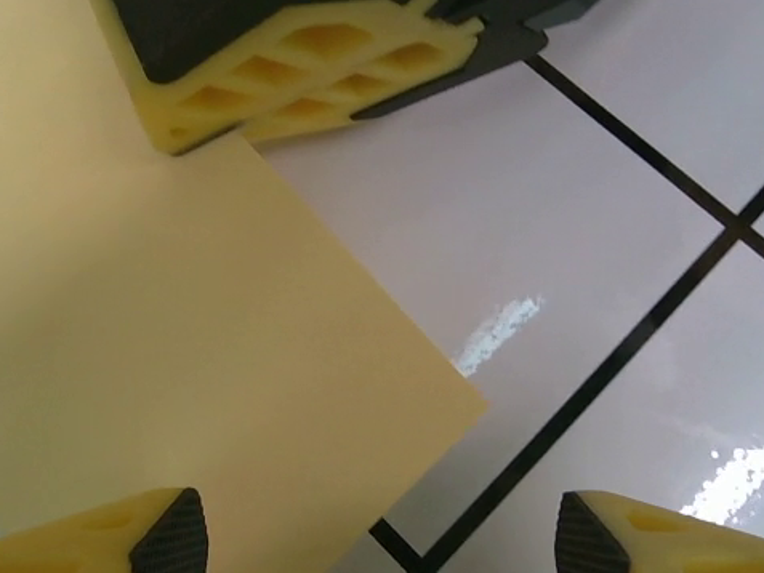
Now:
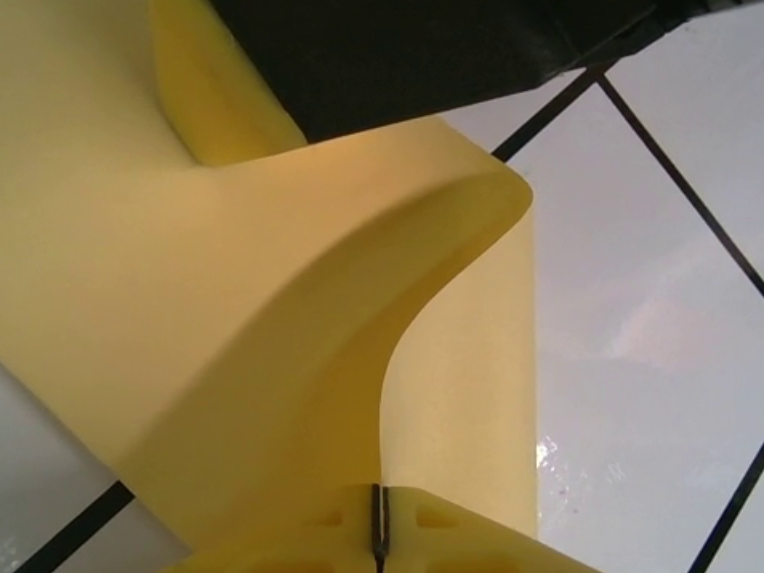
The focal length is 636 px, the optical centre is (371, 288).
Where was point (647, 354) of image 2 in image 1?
[461, 240]
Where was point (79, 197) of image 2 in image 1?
out of view
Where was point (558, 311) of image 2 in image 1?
[345, 207]
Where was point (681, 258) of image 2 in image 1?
[517, 132]
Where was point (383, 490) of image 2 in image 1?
on the gripper
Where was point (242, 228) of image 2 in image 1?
[35, 174]
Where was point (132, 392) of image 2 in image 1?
out of view
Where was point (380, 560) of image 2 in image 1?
on the gripper
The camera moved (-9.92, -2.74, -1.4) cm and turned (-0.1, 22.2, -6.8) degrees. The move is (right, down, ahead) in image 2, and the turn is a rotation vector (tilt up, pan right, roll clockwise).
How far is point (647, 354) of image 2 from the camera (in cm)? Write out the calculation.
Same point in image 1: (461, 240)
Lens distortion: small
Corrected for the turn = (461, 240) rotated by (0.1, -22.2, 6.8) degrees = (217, 234)
Disparity in x = 217 - 647 = -430 px
Pixels from centre = 217 - 371 = -154 px
Depth = (focal length * move right - pixels from centre * move ahead) / disparity = (636 * (-9.92) - (-154) * (-1.4)) / (-430) = (-6309.12 - 215.6) / (-430) = -6524.72 / (-430) = 15.2 cm
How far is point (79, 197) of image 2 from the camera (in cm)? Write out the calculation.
Same point in image 1: out of view, so can't triangulate
Estimated depth: about 11.1 cm
